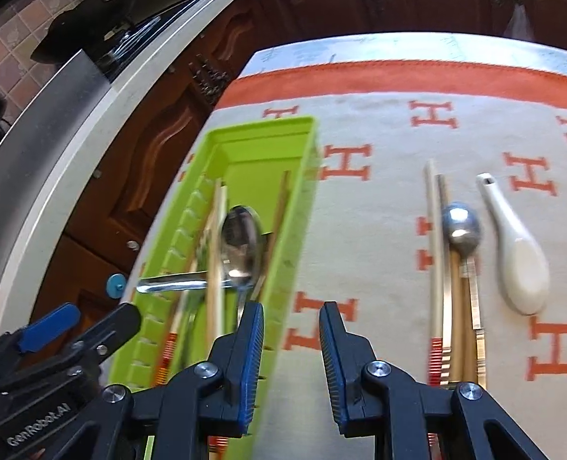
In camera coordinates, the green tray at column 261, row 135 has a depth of 11.4 in.
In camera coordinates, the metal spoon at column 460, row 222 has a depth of 7.9 in.
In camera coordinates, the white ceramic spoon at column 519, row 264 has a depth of 6.3 in.
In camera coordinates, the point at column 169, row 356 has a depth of 9.1 in.
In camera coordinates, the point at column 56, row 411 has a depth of 3.2 in.
